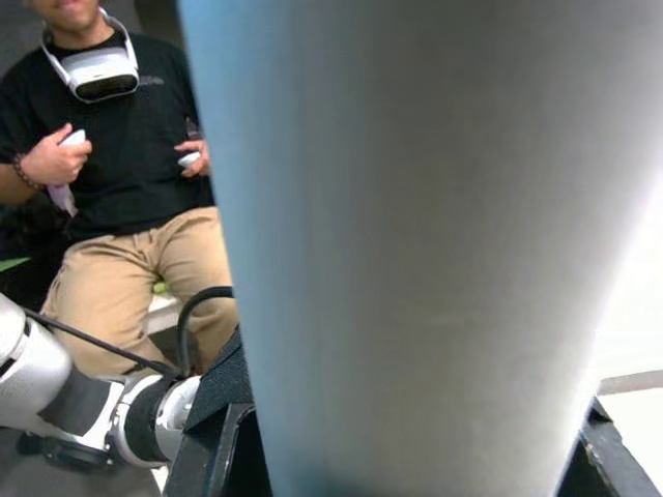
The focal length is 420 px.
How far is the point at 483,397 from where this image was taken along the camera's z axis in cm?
4.4

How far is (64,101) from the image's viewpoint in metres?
0.96

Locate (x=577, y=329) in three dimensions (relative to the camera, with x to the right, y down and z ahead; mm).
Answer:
(23, 8, 40)

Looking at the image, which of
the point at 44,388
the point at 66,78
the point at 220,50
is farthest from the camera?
the point at 66,78

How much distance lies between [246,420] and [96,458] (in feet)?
1.10

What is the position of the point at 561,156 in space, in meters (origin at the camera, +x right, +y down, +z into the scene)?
(0.017, -0.007, 0.032)

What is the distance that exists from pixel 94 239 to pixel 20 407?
2.768 ft

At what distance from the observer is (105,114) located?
986mm

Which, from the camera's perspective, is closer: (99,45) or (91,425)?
(91,425)

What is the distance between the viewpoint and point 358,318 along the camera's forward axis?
4.0 centimetres

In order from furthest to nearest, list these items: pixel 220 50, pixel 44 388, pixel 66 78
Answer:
pixel 66 78
pixel 44 388
pixel 220 50

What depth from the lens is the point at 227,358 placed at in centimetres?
7.7

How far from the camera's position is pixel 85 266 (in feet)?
3.26

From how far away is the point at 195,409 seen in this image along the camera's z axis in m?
0.07

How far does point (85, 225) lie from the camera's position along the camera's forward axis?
103.7cm

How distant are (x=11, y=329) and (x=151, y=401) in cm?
10.6

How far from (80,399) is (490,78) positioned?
373mm

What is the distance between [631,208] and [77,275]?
1140mm

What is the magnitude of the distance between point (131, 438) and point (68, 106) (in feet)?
3.00

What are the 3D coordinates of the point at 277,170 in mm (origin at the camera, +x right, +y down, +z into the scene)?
(-5, -6, 35)

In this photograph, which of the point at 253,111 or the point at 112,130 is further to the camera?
the point at 112,130

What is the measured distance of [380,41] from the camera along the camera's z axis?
2.9cm
